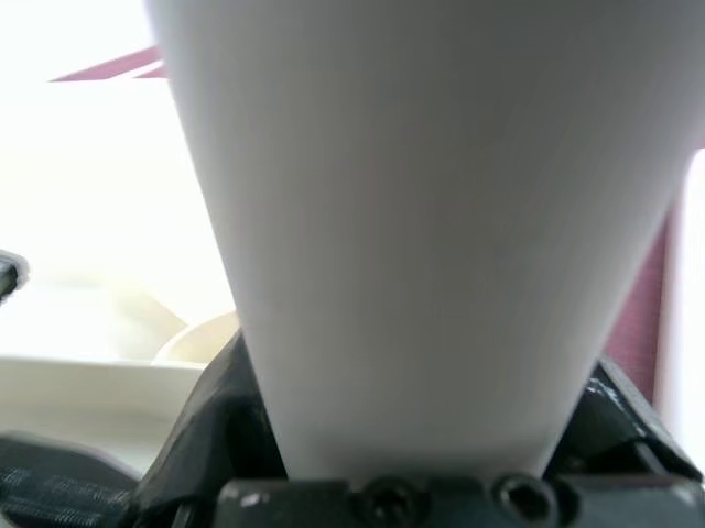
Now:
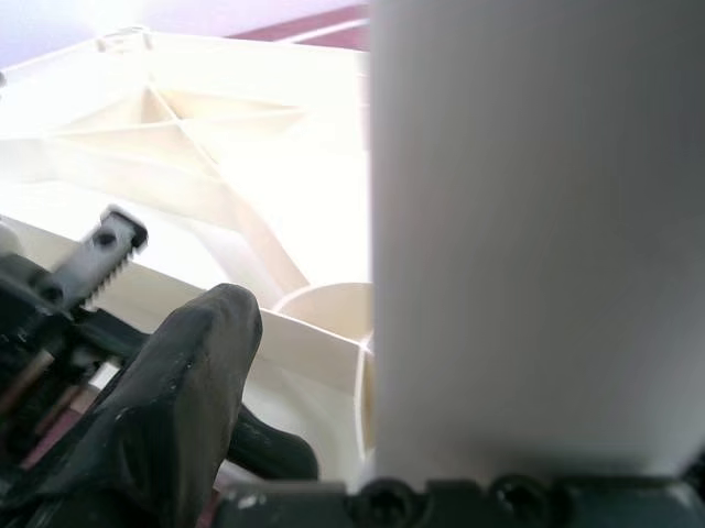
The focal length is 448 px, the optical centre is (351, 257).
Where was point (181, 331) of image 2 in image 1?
on the gripper
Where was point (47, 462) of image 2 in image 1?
on the gripper
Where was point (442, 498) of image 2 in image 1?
on the gripper
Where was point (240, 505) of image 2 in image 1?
on the gripper
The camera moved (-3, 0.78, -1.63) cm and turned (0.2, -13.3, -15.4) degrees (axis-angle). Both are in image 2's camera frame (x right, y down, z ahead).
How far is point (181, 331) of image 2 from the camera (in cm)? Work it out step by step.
Match in image 1: it moves with the camera, so can't triangulate
Depth by eye ≈ 7.5 cm
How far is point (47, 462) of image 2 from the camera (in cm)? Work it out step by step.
Match in image 1: it moves with the camera, so can't triangulate
Depth by eye ≈ 6.0 cm
